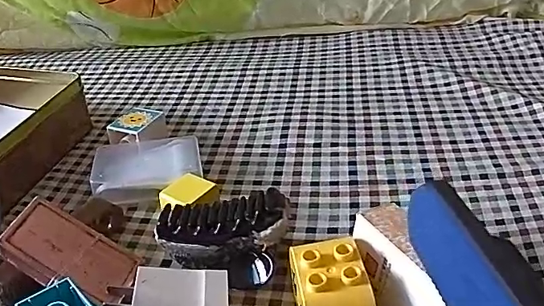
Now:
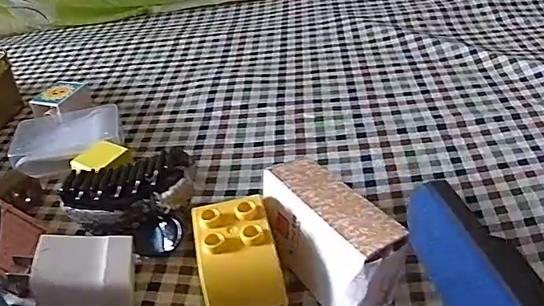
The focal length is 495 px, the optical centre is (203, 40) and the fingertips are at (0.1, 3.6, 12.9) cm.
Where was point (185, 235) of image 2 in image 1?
[275, 271]
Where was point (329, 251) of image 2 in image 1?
[417, 292]
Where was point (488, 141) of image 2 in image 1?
[542, 192]
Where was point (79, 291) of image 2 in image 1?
out of view
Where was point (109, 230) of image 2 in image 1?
[203, 264]
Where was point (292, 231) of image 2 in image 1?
[381, 272]
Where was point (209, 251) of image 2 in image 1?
[312, 290]
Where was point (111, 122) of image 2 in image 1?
[192, 154]
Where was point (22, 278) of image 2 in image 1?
out of view
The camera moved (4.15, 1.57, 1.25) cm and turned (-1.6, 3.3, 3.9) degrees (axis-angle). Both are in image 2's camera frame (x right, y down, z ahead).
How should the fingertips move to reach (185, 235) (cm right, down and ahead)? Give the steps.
Match in image 1: (275, 271)
Lens distortion: too large to triangulate
Depth ≈ 23.3 cm
Right of the camera ≈ -0.9 cm
Down from the camera ≈ 9.7 cm
Offset = (right, down, depth) - fingertips = (-0.9, 9.7, 23.3) - (0.1, 3.6, 12.9) = (-1.0, 6.1, 10.4) cm
Would the fingertips close on that exact spot? no
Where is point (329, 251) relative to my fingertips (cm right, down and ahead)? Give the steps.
Match in image 1: (417, 292)
Lens distortion: too large to triangulate
Depth ≈ 17.9 cm
Right of the camera ≈ 5.0 cm
Down from the camera ≈ 8.4 cm
Offset = (right, down, depth) - fingertips = (5.0, 8.4, 17.9) - (0.1, 3.6, 12.9) = (4.9, 4.8, 5.0) cm
Would the fingertips close on that exact spot? no
